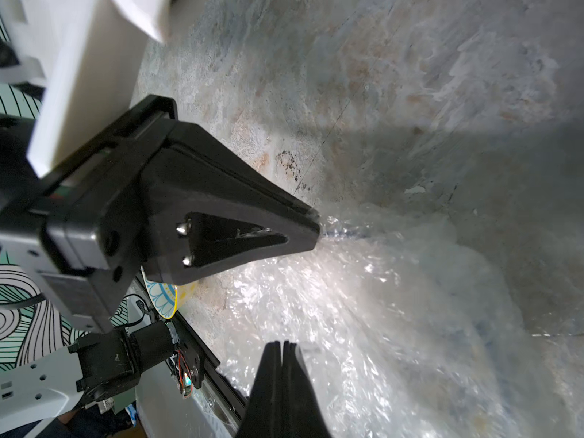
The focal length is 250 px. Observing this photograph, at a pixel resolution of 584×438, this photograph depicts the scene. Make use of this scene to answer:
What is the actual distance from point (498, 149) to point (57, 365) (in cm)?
49.3

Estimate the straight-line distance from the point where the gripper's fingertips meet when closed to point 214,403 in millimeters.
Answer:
348

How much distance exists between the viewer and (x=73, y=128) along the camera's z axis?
0.076 meters

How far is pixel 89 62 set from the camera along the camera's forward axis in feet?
0.230

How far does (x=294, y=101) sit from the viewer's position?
201 mm

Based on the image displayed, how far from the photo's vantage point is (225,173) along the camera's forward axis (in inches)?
4.06

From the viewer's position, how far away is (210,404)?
0.363m

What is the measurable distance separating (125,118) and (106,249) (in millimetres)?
57

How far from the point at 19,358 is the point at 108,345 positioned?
390 millimetres

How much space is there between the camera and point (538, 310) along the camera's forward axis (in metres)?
0.127

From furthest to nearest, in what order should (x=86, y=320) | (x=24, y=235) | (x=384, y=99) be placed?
(x=384, y=99) > (x=86, y=320) > (x=24, y=235)

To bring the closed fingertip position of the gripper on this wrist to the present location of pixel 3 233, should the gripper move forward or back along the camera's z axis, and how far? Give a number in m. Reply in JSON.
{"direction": "back", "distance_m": 0.032}

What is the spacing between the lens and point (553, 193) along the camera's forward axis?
119 millimetres

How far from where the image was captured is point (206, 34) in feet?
0.869

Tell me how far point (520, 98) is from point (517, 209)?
49 mm

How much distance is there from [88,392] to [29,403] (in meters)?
0.058

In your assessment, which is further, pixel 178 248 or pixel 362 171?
pixel 362 171

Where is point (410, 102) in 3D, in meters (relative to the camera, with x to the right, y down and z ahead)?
(0.069, -0.064, 0.150)

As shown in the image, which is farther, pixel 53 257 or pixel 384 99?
pixel 384 99

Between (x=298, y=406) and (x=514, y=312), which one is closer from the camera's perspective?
(x=298, y=406)

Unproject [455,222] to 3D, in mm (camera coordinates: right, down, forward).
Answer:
(91, 2, 144)

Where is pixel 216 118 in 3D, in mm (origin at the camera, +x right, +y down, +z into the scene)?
(-85, -106, 271)

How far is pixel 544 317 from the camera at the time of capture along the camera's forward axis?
12.7 centimetres

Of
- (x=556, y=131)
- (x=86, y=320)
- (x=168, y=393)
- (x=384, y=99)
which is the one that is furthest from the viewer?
(x=168, y=393)

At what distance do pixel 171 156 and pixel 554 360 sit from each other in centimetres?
19.6

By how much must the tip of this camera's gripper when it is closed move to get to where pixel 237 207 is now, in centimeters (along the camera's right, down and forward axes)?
(-1.7, -5.4, 0.6)

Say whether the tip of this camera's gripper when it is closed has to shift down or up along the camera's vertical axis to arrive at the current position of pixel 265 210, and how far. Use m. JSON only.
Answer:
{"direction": "up", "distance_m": 0.054}
